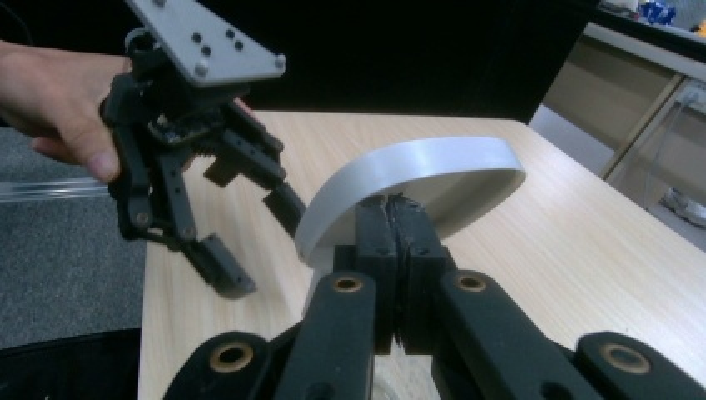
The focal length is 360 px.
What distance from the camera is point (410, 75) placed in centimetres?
88.0

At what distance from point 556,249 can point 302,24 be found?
1.862 ft

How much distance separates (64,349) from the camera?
33.3 cm

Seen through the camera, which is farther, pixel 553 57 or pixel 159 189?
pixel 553 57

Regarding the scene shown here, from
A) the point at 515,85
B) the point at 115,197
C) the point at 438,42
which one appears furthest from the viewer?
the point at 515,85

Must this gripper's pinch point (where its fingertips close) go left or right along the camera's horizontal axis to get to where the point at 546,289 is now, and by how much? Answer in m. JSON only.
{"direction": "right", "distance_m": 0.166}

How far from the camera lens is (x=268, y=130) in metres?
0.436

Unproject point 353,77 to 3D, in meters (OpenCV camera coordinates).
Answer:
(0.003, -0.268, 0.794)

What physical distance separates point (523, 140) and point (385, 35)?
1.260ft

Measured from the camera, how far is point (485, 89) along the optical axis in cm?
108.0

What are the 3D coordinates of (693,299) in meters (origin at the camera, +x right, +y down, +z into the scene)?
(0.338, 0.099, 0.357)

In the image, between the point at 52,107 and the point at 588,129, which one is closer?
the point at 52,107

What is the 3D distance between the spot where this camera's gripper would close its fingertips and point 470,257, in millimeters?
249

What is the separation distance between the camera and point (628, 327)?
30.8 cm

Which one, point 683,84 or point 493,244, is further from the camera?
point 683,84

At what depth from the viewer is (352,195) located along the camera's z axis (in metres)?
0.120

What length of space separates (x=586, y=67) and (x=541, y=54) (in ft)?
2.053

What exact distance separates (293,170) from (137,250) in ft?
2.812

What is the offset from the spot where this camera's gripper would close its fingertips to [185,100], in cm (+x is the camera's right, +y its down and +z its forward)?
(-9.3, -5.7, 7.0)

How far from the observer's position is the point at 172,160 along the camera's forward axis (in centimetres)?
19.6

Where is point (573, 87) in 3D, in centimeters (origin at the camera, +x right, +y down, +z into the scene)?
(101.3, -51.3, 164.5)

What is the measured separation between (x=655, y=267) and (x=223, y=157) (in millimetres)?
447

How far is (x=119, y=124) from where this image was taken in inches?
7.07

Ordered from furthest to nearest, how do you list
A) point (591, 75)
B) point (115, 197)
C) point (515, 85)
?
1. point (591, 75)
2. point (515, 85)
3. point (115, 197)

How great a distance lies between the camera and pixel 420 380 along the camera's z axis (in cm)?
23.3

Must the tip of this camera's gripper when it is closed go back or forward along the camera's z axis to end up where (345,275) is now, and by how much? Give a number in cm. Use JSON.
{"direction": "back", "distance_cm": 3.9}

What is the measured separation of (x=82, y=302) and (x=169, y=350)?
34.29 inches
